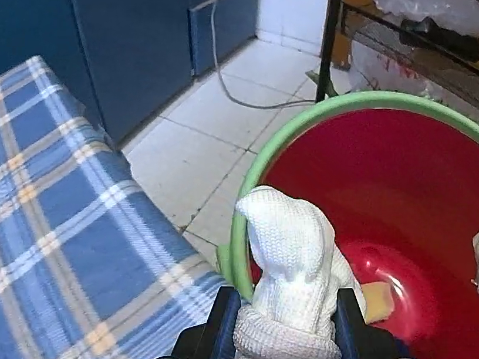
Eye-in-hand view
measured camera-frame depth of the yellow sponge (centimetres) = 43
